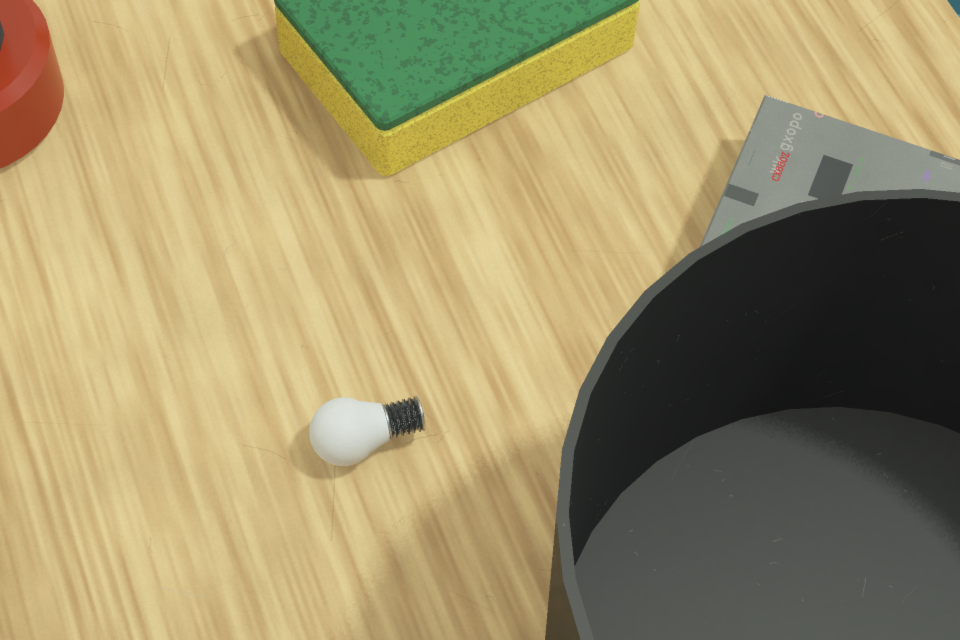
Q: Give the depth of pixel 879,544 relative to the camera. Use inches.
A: 20 in.
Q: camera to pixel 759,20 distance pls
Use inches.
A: 25 in.
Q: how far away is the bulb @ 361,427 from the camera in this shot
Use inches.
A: 20 in.
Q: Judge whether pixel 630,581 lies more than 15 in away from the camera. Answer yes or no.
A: Yes.
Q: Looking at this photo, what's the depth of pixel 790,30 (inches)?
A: 25 in.
